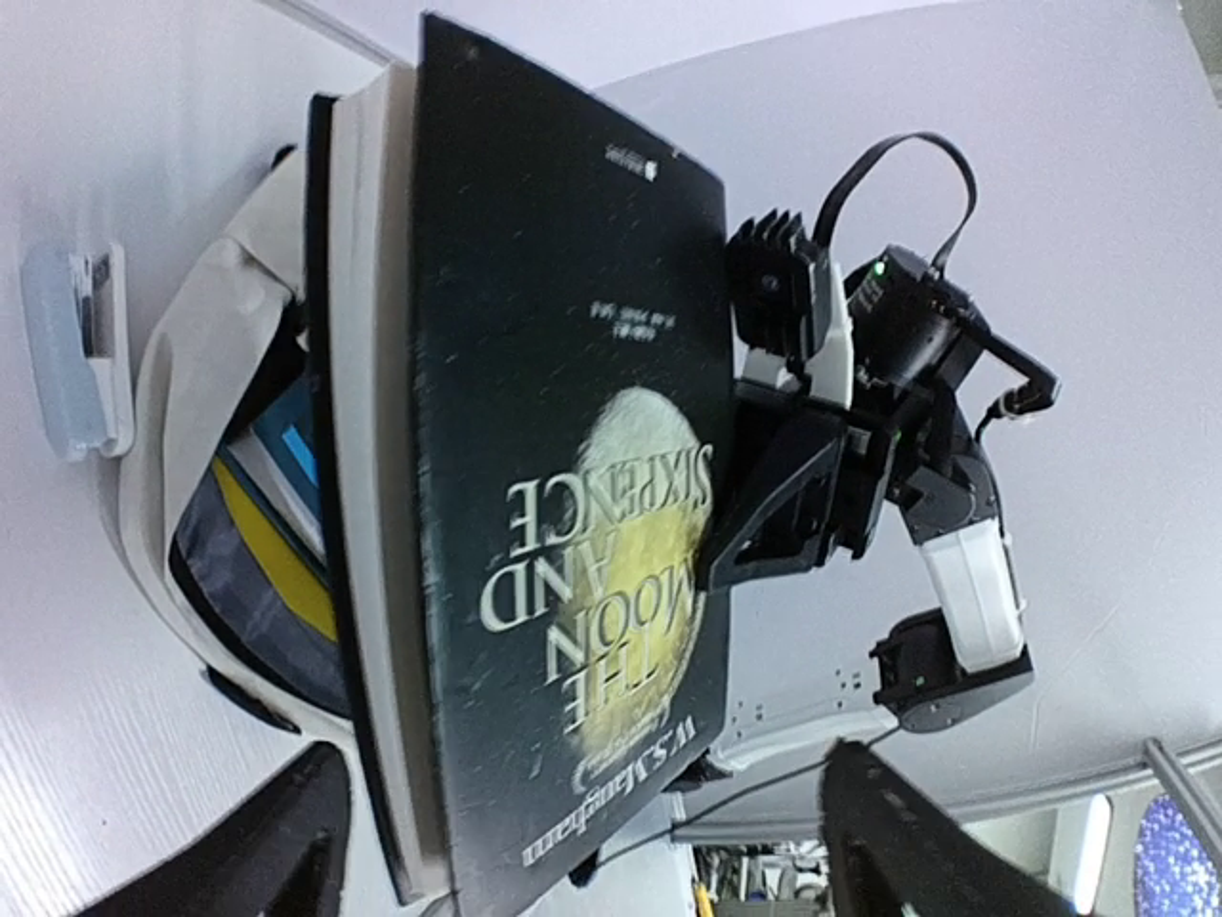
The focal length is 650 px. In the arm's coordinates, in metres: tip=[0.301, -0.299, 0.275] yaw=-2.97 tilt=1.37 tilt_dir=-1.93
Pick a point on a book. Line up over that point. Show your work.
Book: at (556, 554)
Where the gripper would land: left of the image
Error right in the image ≈ 0.024 m
Error up in the image ≈ 0.052 m
Image right, in the arm's axes = (cos(yaw), sin(yaw)) = (cos(-2.97), sin(-2.97)) = (-0.985, -0.171)
Image up, in the arm's axes = (-sin(yaw), cos(yaw)) = (0.171, -0.985)
Move = error right × image right + error up × image up = 0.024 × (-0.985, -0.171) + 0.052 × (0.171, -0.985) = (-0.015, -0.055) m
Goal = tip + move = (0.301, -0.299) + (-0.015, -0.055) = (0.286, -0.354) m
Length of the move = √((-0.015)² + (-0.055)²) = 0.057 m
Already lined up (within 0.02 m)? 0.057 ≥ 0.02, so no
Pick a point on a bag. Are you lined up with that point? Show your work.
Bag: at (182, 402)
Where the gripper would land: left of the image
Error right in the image ≈ 0.022 m
Error up in the image ≈ 0.149 m
Image right, in the arm's axes = (cos(yaw), sin(yaw)) = (cos(-2.97), sin(-2.97)) = (-0.985, -0.171)
Image up, in the arm's axes = (-sin(yaw), cos(yaw)) = (0.171, -0.985)
Move = error right × image right + error up × image up = 0.022 × (-0.985, -0.171) + 0.149 × (0.171, -0.985) = (0.004, -0.151) m
Goal = tip + move = (0.301, -0.299) + (0.004, -0.151) = (0.305, -0.450) m
Length of the move = √(0.004² + (-0.151)²) = 0.151 m
Lined up (within 0.02 m)? 0.151 ≥ 0.02, so no
